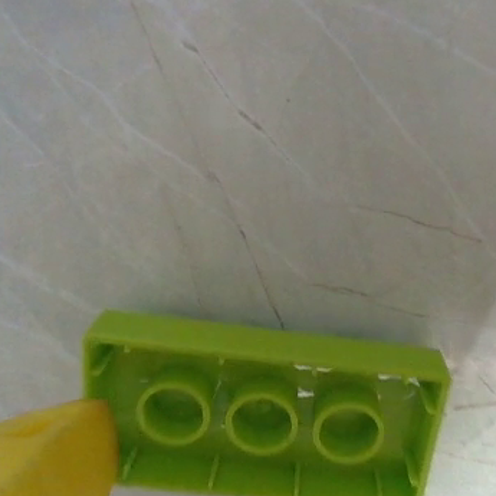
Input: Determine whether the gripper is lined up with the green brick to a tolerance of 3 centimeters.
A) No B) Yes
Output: B
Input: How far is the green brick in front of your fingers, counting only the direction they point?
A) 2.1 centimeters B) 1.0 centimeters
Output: B
